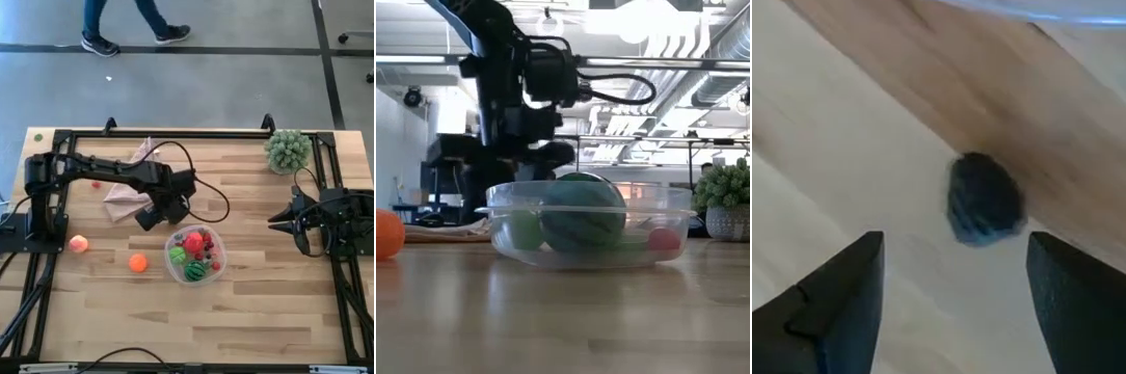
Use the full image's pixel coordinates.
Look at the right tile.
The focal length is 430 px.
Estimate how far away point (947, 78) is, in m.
0.136
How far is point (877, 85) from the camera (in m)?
0.139
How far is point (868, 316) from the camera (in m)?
0.086
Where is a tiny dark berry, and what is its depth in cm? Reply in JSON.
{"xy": [982, 197], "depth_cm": 11.9}
